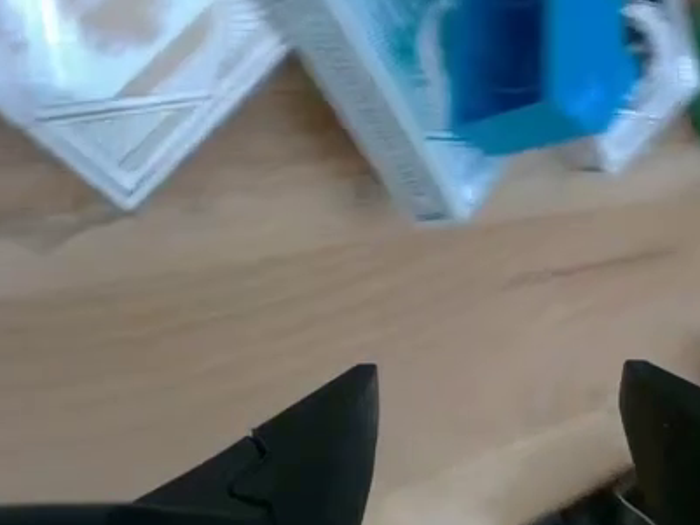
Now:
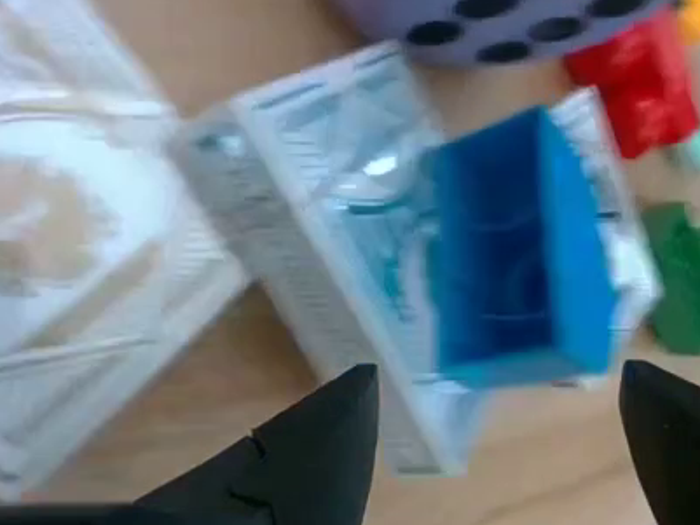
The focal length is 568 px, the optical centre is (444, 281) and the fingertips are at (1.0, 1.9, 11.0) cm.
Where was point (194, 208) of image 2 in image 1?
out of view
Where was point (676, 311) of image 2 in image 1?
out of view
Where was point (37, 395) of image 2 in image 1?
[135, 133]
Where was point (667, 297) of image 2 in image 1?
out of view
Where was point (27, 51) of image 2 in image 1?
out of view
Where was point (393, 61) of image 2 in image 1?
out of view
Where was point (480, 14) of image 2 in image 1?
out of view
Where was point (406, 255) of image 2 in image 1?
[420, 25]
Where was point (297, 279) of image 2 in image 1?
[323, 47]
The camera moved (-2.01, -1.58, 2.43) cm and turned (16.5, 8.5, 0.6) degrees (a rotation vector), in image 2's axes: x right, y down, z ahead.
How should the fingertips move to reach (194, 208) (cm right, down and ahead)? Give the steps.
Match in image 1: out of view, so can't triangulate
Depth ≈ 11.9 cm
Right of the camera = (x - centre x) · depth / focal length = (194 - 444) · 11.9 / 568 = -5.2 cm
Down from the camera = (y - centre y) · depth / focal length = (208 - 281) · 11.9 / 568 = -1.5 cm
Offset = (right, down, depth) - fingertips = (-5.2, -1.5, 11.9) - (1.0, 1.9, 11.0) = (-6.2, -3.4, 0.9) cm
Between the fingers? no
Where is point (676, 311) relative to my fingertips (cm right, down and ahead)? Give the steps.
Match in image 1: out of view, so can't triangulate
Depth ≈ 25.1 cm
Right of the camera = (x - centre x) · depth / focal length = (676 - 444) · 25.1 / 568 = 10.3 cm
Down from the camera = (y - centre y) · depth / focal length = (311 - 281) · 25.1 / 568 = 1.3 cm
Offset = (right, down, depth) - fingertips = (10.3, 1.3, 25.1) - (1.0, 1.9, 11.0) = (9.3, -0.6, 14.1) cm
Between the fingers? no
